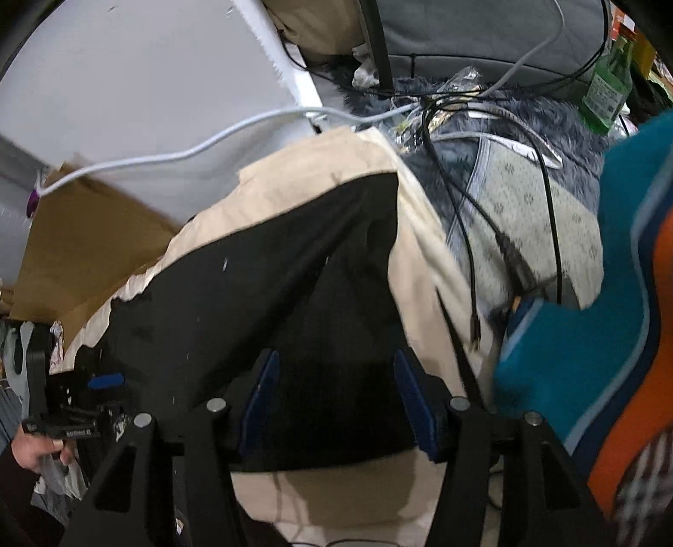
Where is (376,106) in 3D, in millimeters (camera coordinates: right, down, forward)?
(53, -223, 297)

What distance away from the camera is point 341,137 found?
20.7 centimetres

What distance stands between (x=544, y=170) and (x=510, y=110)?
0.11 m

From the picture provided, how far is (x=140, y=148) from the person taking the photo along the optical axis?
165mm

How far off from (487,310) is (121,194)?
37.2cm

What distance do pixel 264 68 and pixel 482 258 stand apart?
0.790 ft

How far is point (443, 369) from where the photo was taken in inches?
5.86

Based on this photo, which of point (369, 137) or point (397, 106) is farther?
point (397, 106)

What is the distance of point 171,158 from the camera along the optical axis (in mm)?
175

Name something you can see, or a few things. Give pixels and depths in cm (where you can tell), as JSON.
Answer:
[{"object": "grey fluffy rug", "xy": [550, 117]}, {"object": "tan cloth", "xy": [318, 164], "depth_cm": 20.2}, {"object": "white cable", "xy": [172, 156]}, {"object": "green bottle", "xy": [606, 91]}, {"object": "shirt", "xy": [292, 302]}]

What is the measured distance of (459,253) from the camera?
21.3 centimetres

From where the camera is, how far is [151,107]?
13.9 cm

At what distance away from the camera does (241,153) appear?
9.00 inches

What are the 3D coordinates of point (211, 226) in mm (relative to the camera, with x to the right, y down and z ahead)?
(-117, -45, 224)

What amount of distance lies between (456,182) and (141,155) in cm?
29.9

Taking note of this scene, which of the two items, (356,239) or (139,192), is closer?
(356,239)

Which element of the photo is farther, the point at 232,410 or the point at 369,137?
the point at 369,137

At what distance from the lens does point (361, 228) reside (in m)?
0.17
